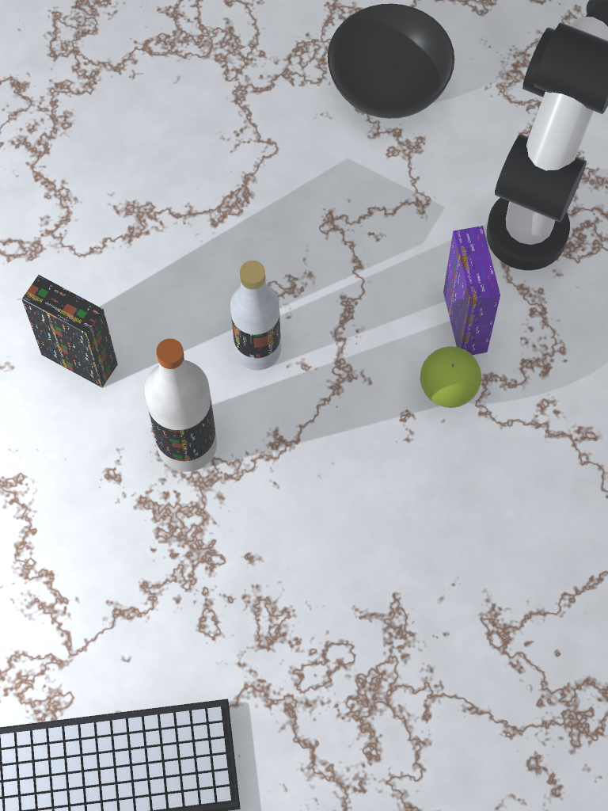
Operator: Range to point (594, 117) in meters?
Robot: 2.47
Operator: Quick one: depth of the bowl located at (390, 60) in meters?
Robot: 2.50
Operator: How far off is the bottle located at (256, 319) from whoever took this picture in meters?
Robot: 2.20
